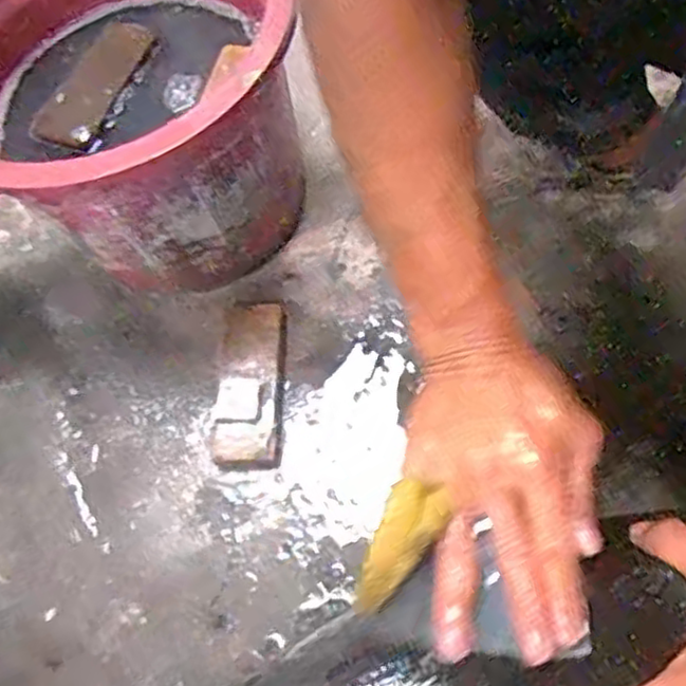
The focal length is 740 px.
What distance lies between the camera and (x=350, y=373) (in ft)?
1.946

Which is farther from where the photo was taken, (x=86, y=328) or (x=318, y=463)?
(x=86, y=328)

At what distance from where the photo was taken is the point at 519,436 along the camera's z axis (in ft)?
1.195

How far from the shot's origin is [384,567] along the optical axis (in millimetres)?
348

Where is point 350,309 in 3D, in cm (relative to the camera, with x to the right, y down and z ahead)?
(0.9, -2.9, 62.8)

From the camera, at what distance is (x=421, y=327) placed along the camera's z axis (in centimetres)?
38.5

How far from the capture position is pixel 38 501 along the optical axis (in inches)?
24.32

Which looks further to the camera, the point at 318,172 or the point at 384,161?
the point at 318,172

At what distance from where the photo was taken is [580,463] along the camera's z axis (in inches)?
14.40

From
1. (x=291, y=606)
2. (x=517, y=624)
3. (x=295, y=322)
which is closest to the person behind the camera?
(x=517, y=624)

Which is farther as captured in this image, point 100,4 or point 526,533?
point 100,4

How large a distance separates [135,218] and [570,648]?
383 millimetres

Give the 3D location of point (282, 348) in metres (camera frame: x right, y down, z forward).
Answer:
(-0.047, 0.004, 0.614)

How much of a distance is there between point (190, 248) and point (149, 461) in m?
0.173

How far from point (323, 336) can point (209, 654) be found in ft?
0.823

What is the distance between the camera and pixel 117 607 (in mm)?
568

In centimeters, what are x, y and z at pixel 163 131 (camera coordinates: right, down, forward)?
(-10.5, -12.6, 44.6)

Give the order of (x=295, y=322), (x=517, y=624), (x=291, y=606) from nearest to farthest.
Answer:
(x=517, y=624), (x=291, y=606), (x=295, y=322)

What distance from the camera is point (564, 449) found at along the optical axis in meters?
0.365

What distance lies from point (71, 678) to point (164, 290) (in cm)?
30.6

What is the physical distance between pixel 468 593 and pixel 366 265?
1.157 ft

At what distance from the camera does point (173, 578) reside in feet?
1.859

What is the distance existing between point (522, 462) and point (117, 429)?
0.380 metres
